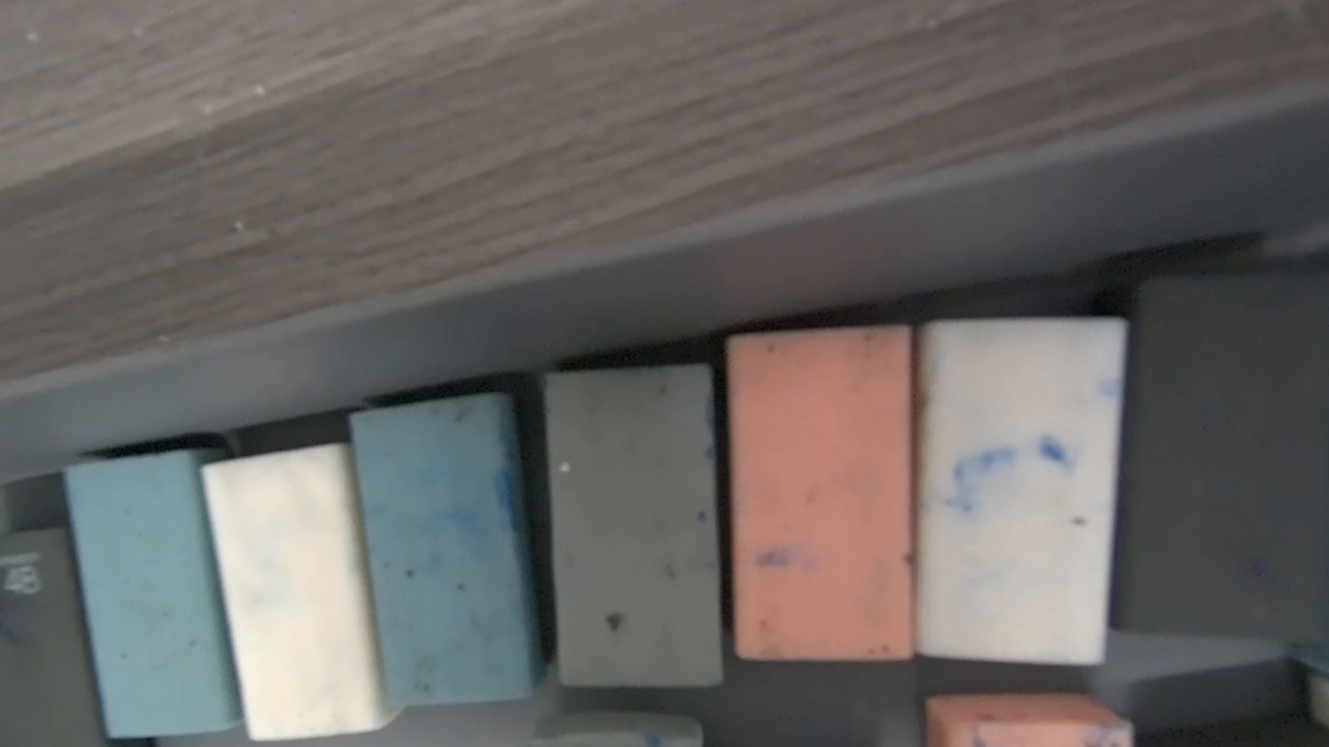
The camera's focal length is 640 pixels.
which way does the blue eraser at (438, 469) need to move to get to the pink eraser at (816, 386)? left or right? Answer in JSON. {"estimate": "right"}
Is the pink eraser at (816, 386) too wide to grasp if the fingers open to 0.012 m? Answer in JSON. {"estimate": true}
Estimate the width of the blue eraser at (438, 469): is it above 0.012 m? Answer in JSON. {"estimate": true}
